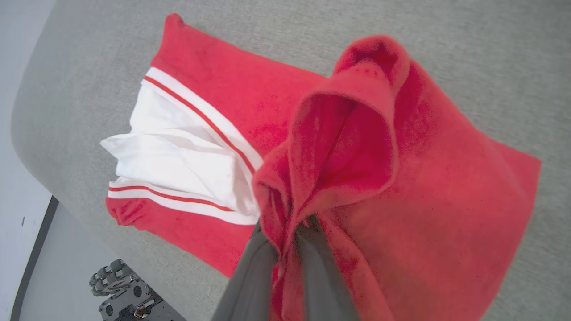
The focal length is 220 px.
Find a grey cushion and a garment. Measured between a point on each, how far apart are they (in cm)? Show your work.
Grey cushion: at (490, 45), depth ≈ 13.2 cm
Garment: at (417, 190), depth ≈ 13.1 cm
Offset in the image plane ≈ 10.5 cm
Depth offset = 13.2 - 13.1 = 0.1 cm
Total distance = √(offset in the image plane² + depth offset²) = √(10.5² + 0.1²) = 10.5 cm
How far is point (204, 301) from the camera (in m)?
0.187
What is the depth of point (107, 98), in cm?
24.7
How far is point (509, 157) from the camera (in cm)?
11.7
